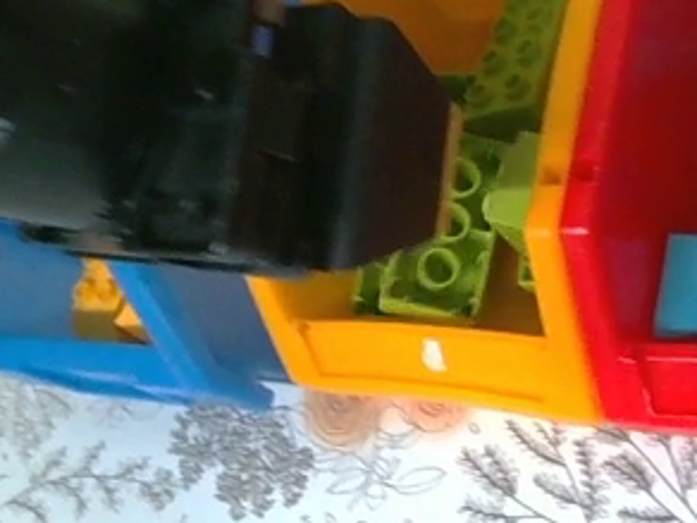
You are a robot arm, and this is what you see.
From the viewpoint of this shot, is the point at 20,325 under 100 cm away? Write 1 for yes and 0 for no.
1
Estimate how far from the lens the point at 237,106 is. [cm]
18.8 cm.
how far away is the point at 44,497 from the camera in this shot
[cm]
44.5 cm.
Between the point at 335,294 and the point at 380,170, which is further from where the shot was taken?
The point at 335,294.
